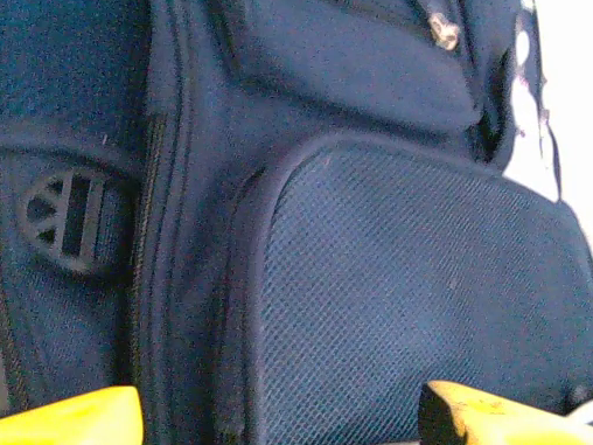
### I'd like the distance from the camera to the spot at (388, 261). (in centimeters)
14.2

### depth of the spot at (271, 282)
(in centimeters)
11.6

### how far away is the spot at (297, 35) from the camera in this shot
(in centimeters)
14.8

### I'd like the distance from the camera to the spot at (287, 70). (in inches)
5.6

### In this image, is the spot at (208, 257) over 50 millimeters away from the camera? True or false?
True

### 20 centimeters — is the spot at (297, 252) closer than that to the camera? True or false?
True

